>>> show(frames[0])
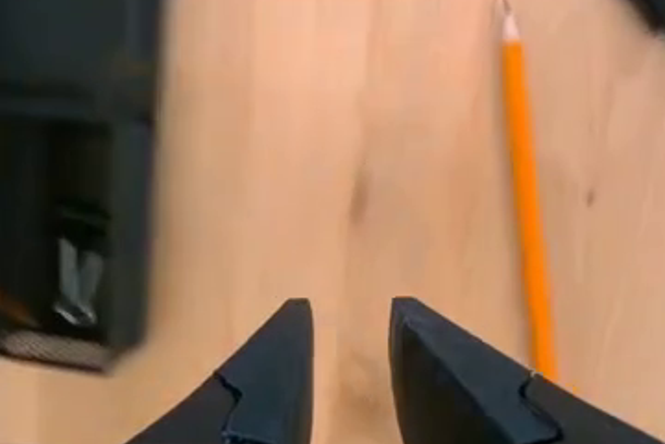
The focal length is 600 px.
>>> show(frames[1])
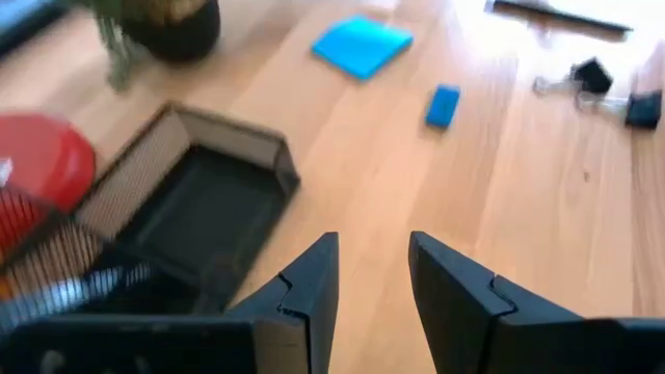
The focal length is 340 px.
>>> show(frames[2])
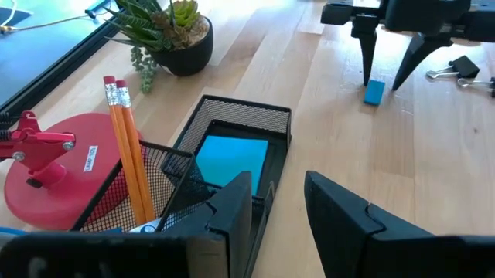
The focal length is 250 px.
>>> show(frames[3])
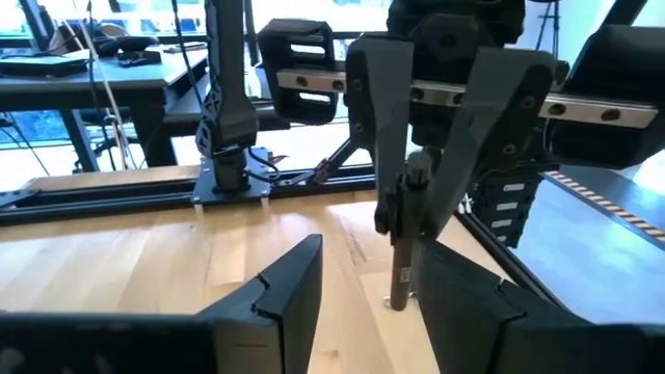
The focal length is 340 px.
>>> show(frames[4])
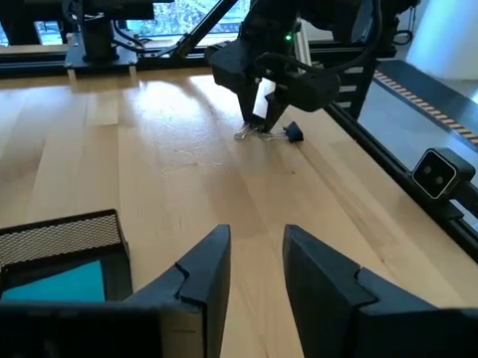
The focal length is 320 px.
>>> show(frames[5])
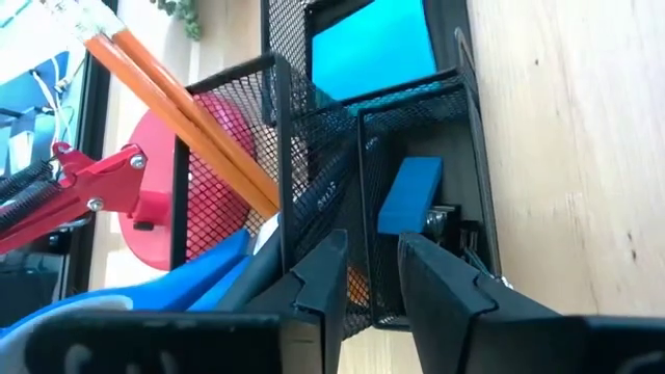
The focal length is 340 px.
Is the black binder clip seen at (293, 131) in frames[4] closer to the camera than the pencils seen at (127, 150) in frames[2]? no
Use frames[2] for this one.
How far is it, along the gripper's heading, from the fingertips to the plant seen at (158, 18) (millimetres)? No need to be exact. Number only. 242
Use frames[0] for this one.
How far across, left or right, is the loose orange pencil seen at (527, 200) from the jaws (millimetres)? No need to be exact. right by 84
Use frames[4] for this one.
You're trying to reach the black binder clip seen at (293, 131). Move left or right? right
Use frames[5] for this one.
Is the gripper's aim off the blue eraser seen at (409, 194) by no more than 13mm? no
